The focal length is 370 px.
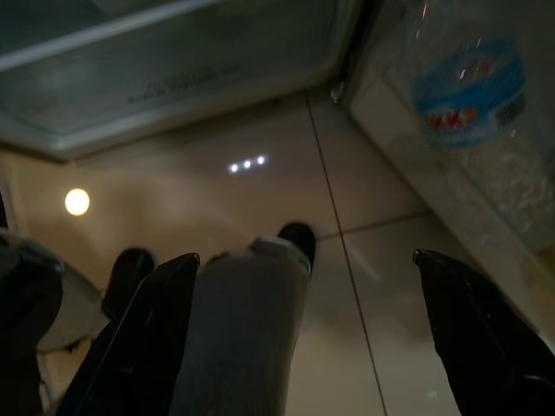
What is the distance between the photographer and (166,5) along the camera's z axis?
14.88 inches

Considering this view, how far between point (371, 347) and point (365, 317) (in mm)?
51

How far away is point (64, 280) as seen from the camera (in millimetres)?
360

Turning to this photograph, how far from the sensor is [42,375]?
0.668 meters

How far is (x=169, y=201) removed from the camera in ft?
2.219

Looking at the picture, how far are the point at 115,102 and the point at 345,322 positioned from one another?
516 mm

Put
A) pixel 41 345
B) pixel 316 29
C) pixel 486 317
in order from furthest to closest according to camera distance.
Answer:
pixel 316 29 → pixel 41 345 → pixel 486 317

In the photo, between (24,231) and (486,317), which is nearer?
(486,317)

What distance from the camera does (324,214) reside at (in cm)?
66.1

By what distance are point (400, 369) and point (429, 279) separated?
61.9cm

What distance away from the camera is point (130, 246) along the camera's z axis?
2.217 feet

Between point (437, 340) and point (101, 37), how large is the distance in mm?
422

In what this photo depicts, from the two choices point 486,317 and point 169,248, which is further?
point 169,248

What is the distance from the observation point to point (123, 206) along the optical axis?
0.679m

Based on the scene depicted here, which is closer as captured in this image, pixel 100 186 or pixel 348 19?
pixel 348 19

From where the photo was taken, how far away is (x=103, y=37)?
0.384m

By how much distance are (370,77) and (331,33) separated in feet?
0.391

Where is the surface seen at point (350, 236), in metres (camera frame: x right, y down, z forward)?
(0.128, 0.051, 0.657)

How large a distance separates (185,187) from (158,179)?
5.4cm

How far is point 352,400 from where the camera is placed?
64.5 cm

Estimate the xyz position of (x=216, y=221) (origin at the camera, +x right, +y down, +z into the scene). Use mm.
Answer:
(-110, 24, 671)

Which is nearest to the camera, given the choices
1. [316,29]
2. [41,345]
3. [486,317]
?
[486,317]

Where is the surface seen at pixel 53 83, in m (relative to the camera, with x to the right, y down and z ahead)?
(-0.278, -0.155, 0.456)
